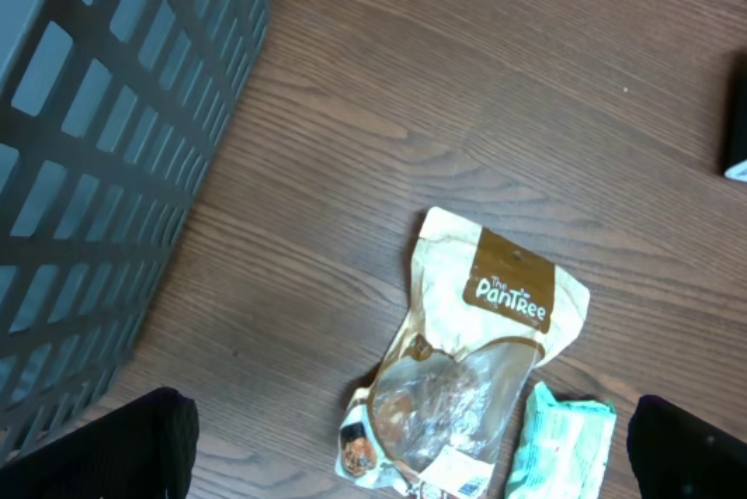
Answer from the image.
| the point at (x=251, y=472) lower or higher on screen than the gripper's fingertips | Lower |
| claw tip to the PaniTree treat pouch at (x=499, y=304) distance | 24.5cm |
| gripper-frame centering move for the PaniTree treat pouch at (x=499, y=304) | Right: 6.5cm; down: 10.6cm |
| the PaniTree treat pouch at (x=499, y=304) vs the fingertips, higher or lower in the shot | Higher |
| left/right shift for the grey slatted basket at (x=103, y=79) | Left: 11.1cm |
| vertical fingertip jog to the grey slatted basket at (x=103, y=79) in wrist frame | Up: 5.7cm |
